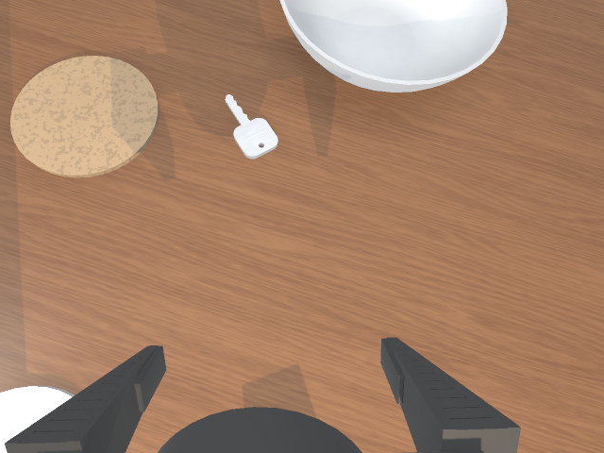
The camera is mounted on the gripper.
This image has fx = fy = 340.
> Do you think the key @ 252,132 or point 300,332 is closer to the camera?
point 300,332
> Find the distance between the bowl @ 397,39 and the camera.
28.8 centimeters
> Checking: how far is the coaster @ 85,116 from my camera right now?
23.6 centimeters
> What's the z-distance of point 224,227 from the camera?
22.6 centimeters
